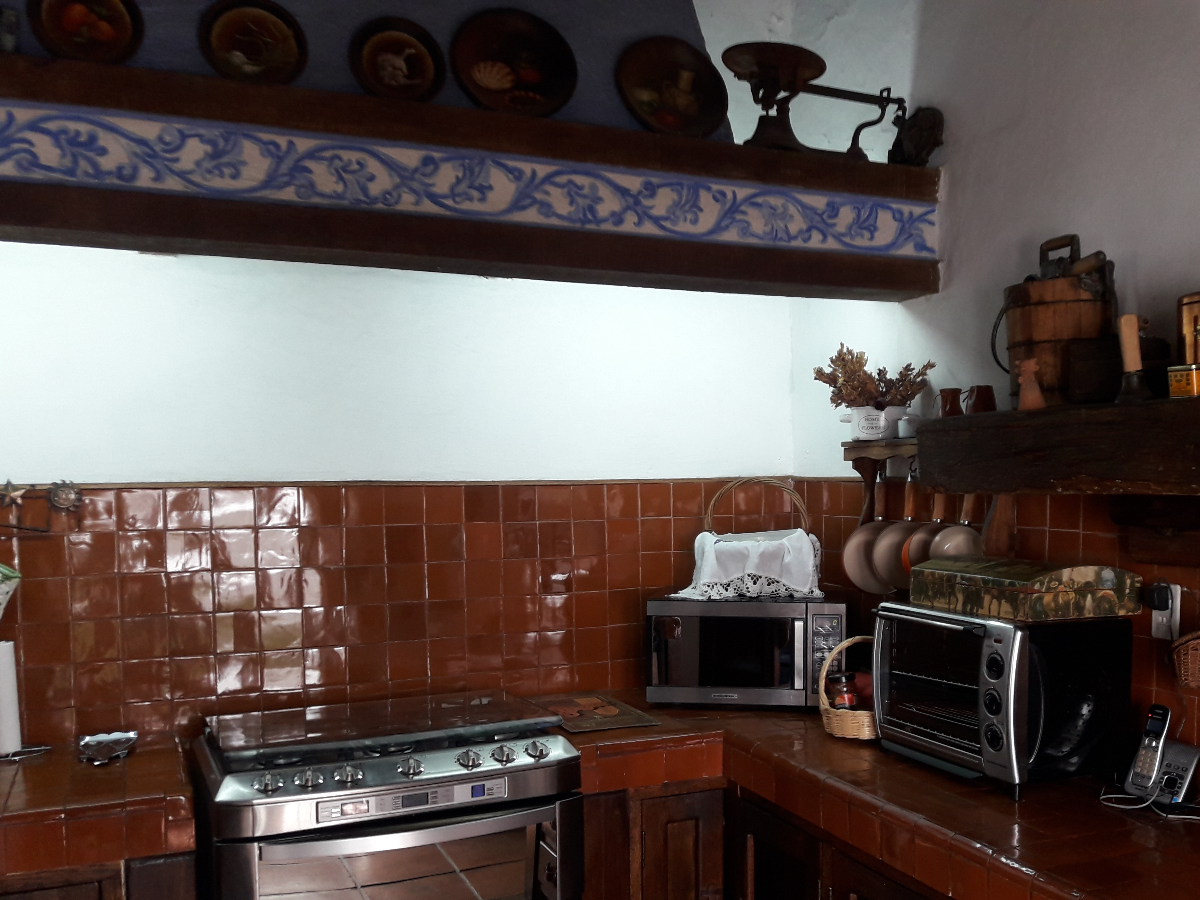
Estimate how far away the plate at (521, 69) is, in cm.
255.2
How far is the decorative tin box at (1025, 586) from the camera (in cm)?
251.3
